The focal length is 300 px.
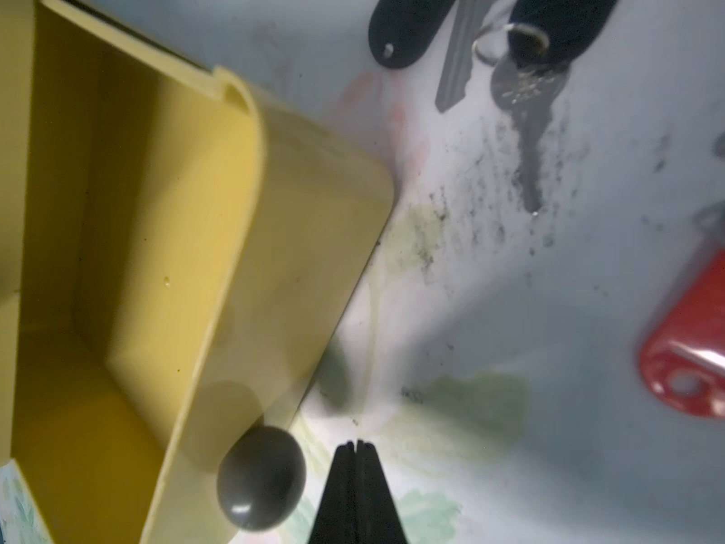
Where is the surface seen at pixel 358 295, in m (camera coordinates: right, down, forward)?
(-0.002, 0.009, 0.116)

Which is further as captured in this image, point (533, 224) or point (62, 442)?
point (62, 442)

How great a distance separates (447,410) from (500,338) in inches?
1.17

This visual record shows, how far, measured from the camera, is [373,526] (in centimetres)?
6.1

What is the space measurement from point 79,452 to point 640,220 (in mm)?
259

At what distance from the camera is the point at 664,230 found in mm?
76

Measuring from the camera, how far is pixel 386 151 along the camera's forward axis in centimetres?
10.7

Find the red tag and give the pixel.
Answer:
(716, 330)

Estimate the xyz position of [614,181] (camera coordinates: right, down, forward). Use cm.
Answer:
(6.3, -2.1, 8.0)

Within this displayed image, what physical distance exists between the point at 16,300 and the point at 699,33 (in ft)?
0.706

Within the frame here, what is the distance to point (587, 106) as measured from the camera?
0.081m

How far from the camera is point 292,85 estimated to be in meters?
0.122

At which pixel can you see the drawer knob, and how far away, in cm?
[261,475], 9.0 cm

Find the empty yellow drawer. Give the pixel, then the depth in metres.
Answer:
(210, 197), 0.136 metres

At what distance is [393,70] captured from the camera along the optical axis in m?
0.103

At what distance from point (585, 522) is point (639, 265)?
0.069 metres

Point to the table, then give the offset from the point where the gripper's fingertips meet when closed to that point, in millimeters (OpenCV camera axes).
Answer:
[521,306], offset (50, -44, -2)

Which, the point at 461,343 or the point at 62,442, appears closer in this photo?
the point at 461,343

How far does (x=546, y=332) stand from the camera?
3.51 inches

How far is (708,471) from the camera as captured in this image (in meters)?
0.076
